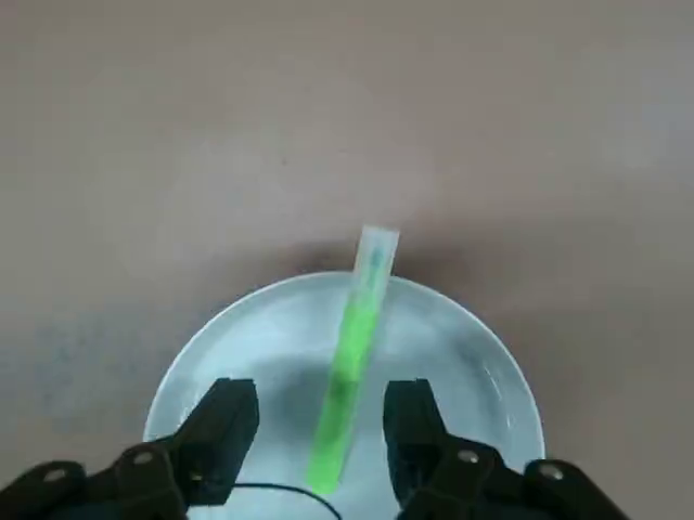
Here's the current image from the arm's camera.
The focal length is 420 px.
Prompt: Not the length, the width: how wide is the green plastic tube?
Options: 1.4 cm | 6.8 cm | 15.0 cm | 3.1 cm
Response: 1.4 cm

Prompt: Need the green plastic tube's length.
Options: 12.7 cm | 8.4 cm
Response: 12.7 cm

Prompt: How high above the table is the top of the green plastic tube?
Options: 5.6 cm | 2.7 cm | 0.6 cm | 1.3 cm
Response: 2.7 cm

